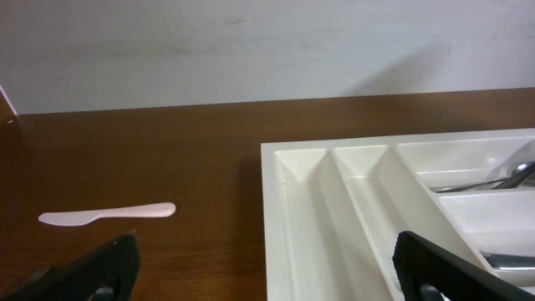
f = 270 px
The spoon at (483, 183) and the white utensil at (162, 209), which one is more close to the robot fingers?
white utensil

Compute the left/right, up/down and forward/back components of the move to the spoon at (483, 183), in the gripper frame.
right by 11.4 inches / down by 4.9 inches / forward by 9.2 inches

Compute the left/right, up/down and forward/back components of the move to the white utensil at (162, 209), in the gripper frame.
left by 5.3 inches / down by 5.7 inches / forward by 8.0 inches

